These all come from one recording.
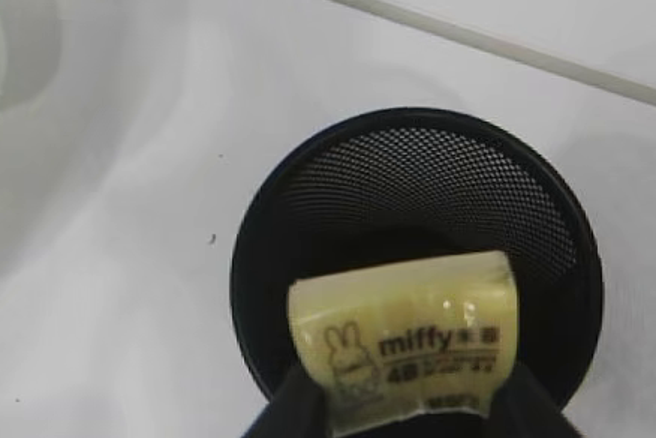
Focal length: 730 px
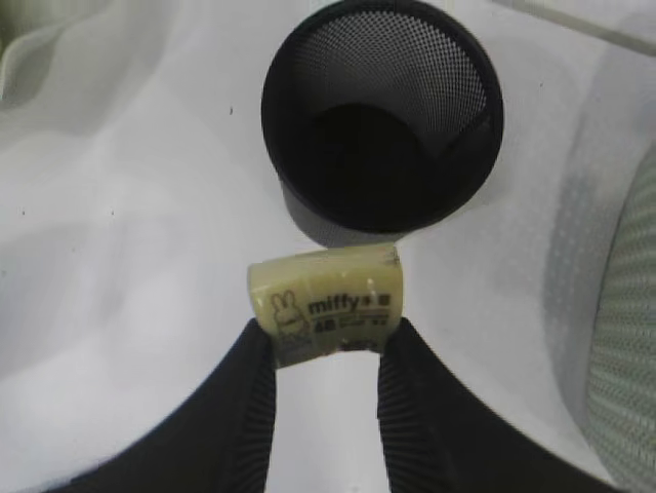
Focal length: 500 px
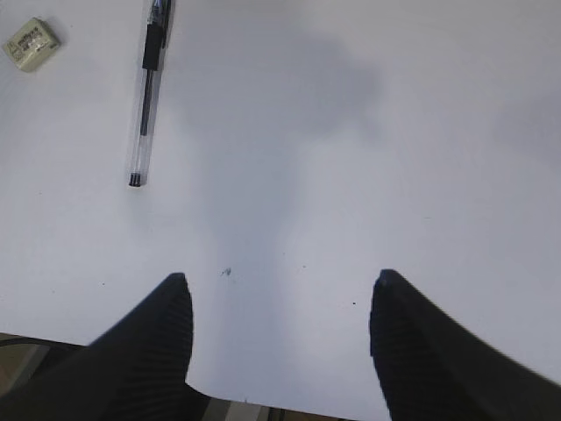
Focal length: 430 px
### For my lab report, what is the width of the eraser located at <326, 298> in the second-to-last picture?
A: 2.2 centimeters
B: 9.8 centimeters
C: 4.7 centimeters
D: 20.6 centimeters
A

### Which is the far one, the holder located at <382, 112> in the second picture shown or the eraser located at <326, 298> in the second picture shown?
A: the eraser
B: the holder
B

